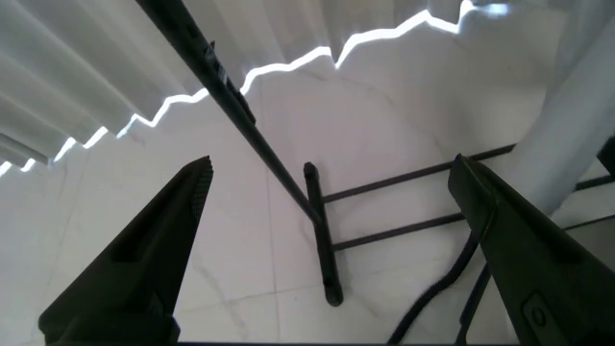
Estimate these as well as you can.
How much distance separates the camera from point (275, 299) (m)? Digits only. 0.808
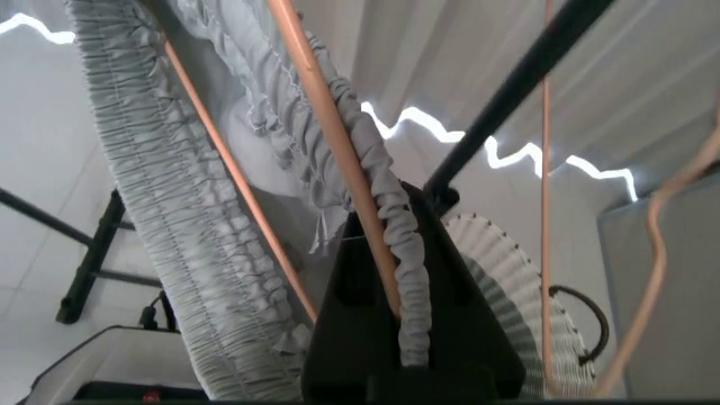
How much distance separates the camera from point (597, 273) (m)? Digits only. 1.287
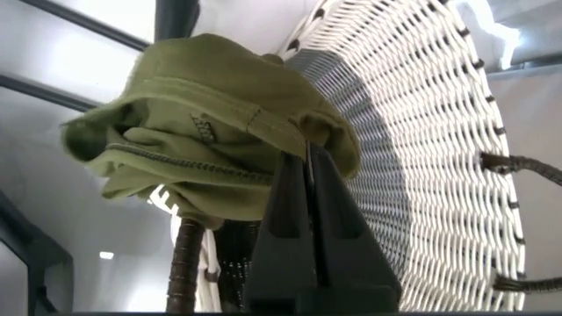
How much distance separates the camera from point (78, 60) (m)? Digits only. 0.508
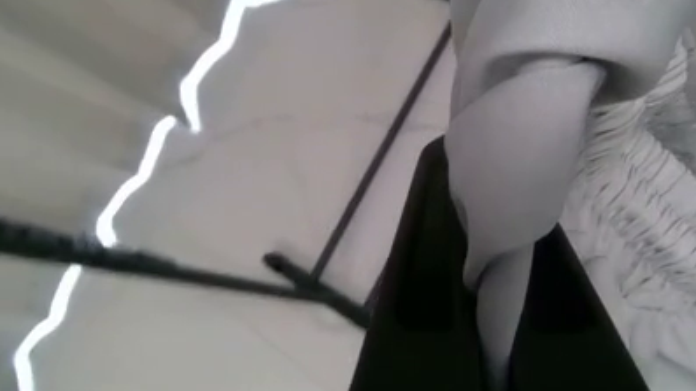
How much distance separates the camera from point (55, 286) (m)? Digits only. 1.504
